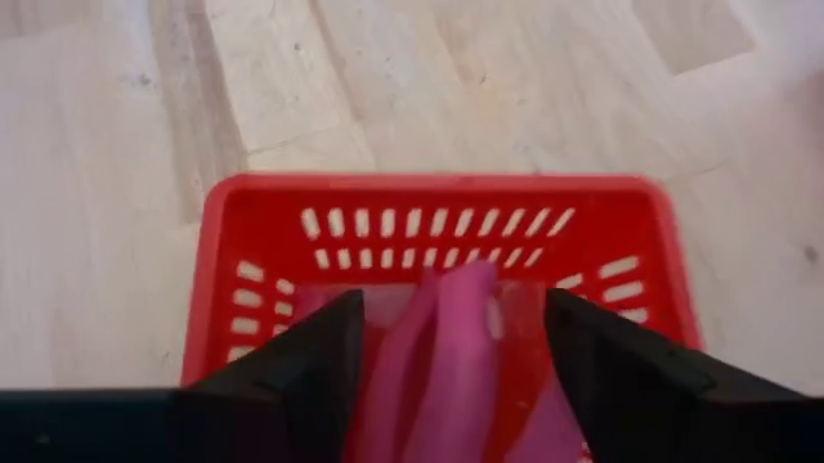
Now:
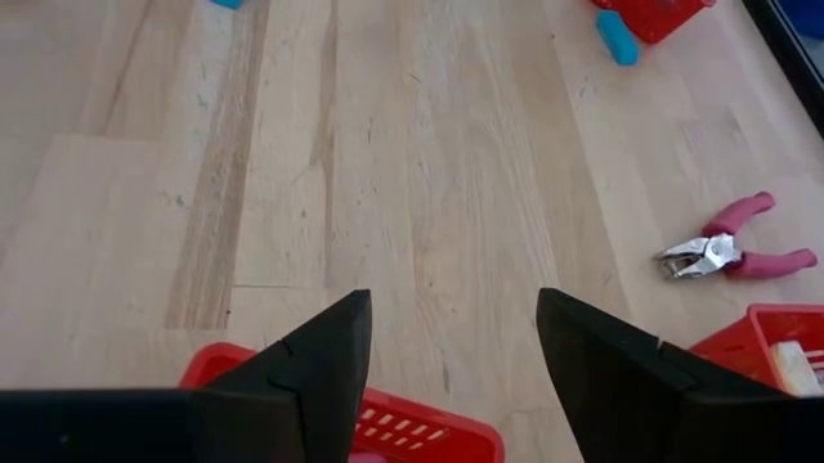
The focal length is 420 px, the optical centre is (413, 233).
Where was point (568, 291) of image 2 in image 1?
[657, 37]
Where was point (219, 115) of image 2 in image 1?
out of view
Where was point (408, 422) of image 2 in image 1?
[521, 207]
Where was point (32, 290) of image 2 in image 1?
[22, 226]
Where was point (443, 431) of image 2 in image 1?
[572, 202]
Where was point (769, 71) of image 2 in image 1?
out of view
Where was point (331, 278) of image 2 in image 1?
[359, 108]
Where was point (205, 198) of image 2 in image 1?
[173, 67]
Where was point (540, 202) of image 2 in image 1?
out of view
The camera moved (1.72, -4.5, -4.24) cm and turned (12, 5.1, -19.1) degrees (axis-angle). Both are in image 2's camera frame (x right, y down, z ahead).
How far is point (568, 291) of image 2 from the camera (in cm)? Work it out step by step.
Match in image 1: (657, 37)
Lens distortion: small
Corrected for the turn = (657, 37) rotated by (-12, -5.1, 19.1) degrees = (630, 215)
Shift in y = 215 - 291 = -76 px
Pixels from centre = 215 - 233 = -18 px
Depth = (focal length * move down - pixels from centre * move ahead) / shift = (420 * (-4.5) - (-18) * (-4.24)) / (-76) = (-1890 - 76.32) / (-76) = -1966.32 / (-76) = 25.9 cm
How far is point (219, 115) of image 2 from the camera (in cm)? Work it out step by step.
Match in image 1: out of view, so can't triangulate
Depth ≈ 24.1 cm
